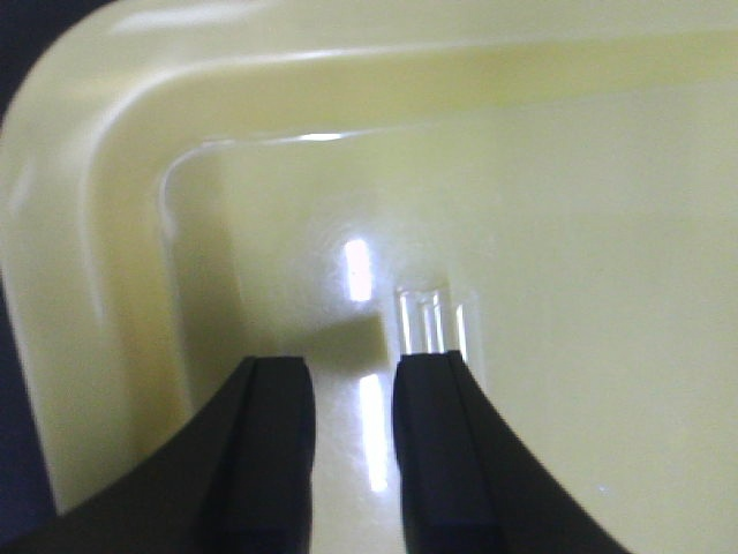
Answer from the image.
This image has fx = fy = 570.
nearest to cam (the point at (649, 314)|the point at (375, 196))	the point at (375, 196)
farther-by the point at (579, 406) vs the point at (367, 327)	3 cm
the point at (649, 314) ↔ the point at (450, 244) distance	8 cm
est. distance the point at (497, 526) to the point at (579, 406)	13 cm
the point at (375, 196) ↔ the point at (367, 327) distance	4 cm
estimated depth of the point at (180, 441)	8 cm
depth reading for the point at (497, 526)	7 cm
